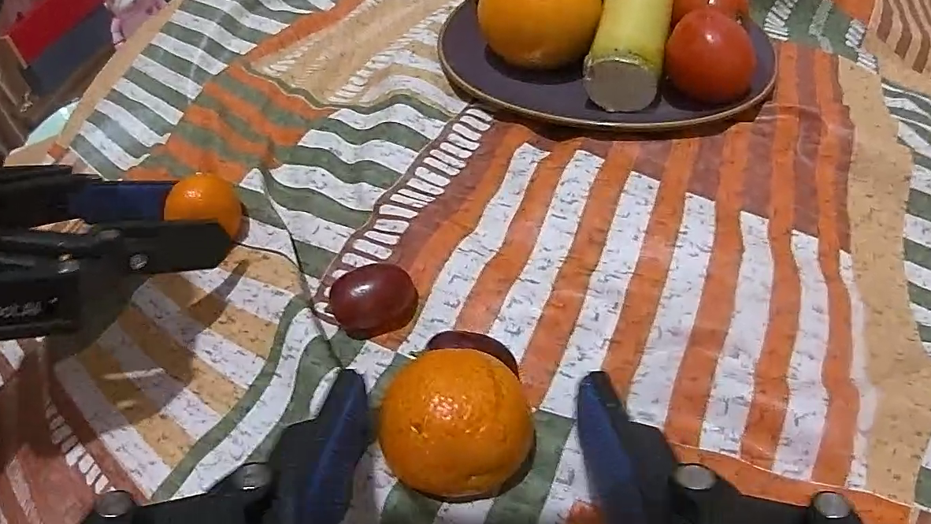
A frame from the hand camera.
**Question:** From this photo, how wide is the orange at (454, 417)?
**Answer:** 3.6 cm

